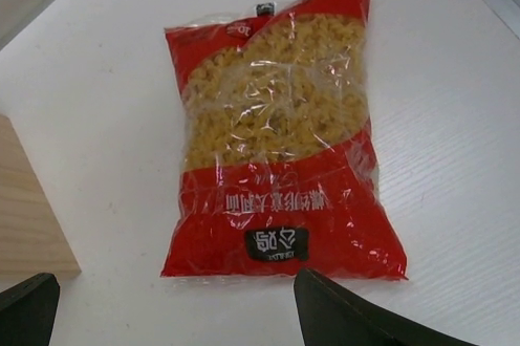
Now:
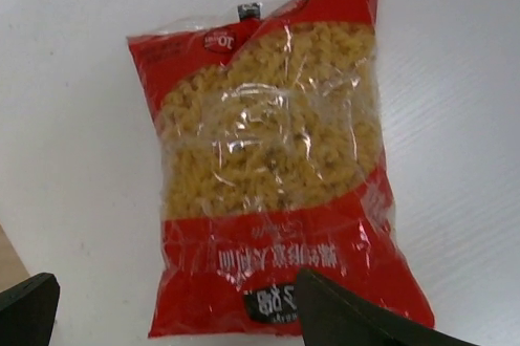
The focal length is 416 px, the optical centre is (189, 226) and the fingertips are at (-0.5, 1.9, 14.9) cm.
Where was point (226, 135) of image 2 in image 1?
[238, 100]
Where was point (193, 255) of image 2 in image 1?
[205, 199]
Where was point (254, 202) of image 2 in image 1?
[258, 155]
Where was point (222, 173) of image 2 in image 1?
[234, 131]
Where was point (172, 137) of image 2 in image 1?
[195, 104]
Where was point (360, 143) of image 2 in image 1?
[348, 110]
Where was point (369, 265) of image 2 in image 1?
[351, 209]
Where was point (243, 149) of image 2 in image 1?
[252, 114]
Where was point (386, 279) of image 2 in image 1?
[366, 222]
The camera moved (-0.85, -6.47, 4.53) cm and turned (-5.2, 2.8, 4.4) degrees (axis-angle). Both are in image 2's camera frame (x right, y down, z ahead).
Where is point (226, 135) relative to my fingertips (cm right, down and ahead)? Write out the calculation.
In image 1: (238, 100)
Lens distortion: small
With the camera's turn undone = (238, 100) rotated by (5.2, -2.8, -4.4) degrees = (207, 55)
Disparity in y = 55 - 135 = -80 px
Pixels from centre = 55 - 226 = -171 px
Depth = (focal length * move down - pixels from centre * move ahead) / disparity = (416 * (-6.47) - (-171) * 4.53) / (-80) = (-2691.52 - (-774.63)) / (-80) = -1916.89 / (-80) = 24.0 cm
Right of the camera = (x - centre x) * depth / focal length = (226 - 189) * 24.0 / 416 = 2.1 cm
Down from the camera = (y - centre y) * depth / focal length = (135 - 226) * 24.0 / 416 = -5.2 cm
Offset = (right, down, depth) - fingertips = (2.1, -5.2, 24.0) - (-0.5, 1.9, 14.9) = (2.6, -7.1, 9.1) cm
Would closing now pinch that exact spot? no
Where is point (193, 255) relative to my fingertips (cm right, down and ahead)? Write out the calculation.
In image 1: (205, 199)
Lens distortion: small
With the camera's turn undone = (205, 199) rotated by (5.2, -2.8, -4.4) degrees = (181, 160)
Disparity in y = 160 - 255 = -95 px
Pixels from centre = 160 - 226 = -66 px
Depth = (focal length * move down - pixels from centre * move ahead) / disparity = (416 * (-6.47) - (-66) * 4.53) / (-95) = (-2691.52 - (-298.98)) / (-95) = -2392.54 / (-95) = 25.2 cm
Right of the camera = (x - centre x) * depth / focal length = (193 - 189) * 25.2 / 416 = 0.2 cm
Down from the camera = (y - centre y) * depth / focal length = (255 - 226) * 25.2 / 416 = 1.8 cm
Offset = (right, down, depth) - fingertips = (0.2, 1.8, 25.2) - (-0.5, 1.9, 14.9) = (0.7, -0.1, 10.3) cm
Would closing now pinch that exact spot? no
